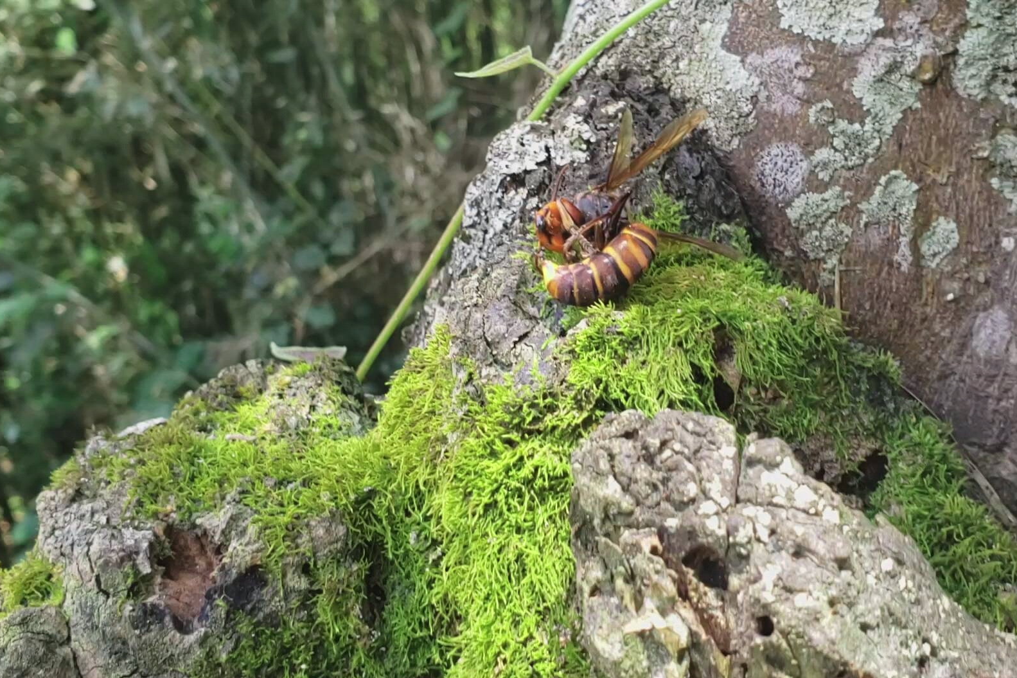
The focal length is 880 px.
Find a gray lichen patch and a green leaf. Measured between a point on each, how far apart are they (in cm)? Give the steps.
Gray lichen patch: at (877, 103), depth ≈ 17.0 cm
Green leaf: at (504, 64), depth ≈ 18.4 cm
Gap in the image plane ≈ 7.3 cm
Depth gap = 18.4 - 17.0 = 1.4 cm
Total distance = √(gap in the image plane² + depth gap²) = √(7.3² + 1.4²) = 7.4 cm
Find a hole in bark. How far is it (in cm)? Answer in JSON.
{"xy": [187, 576], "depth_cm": 15.9}
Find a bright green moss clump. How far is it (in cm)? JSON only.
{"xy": [19, 583], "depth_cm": 15.7}
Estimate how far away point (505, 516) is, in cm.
15.4
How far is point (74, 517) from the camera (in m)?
0.162
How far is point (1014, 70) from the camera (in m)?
0.158
